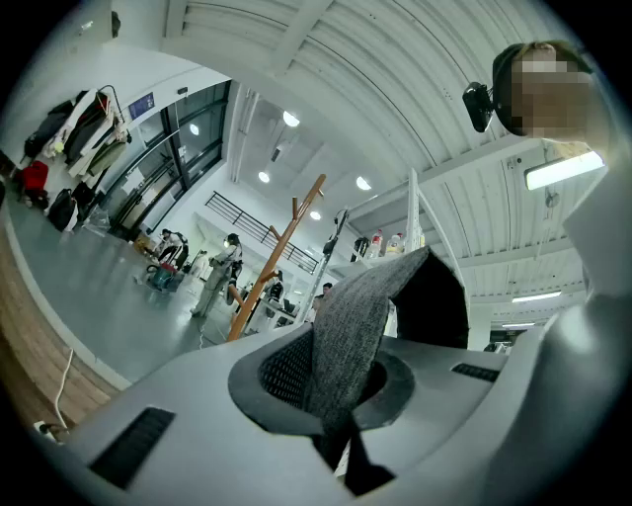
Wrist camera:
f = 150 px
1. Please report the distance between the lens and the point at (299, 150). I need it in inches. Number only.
148.3
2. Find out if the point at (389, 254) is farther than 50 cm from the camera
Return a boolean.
True
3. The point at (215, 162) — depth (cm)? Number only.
419.8
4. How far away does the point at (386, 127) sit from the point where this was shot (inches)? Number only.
45.5
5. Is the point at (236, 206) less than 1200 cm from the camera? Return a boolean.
True
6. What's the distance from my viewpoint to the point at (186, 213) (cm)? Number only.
405.3
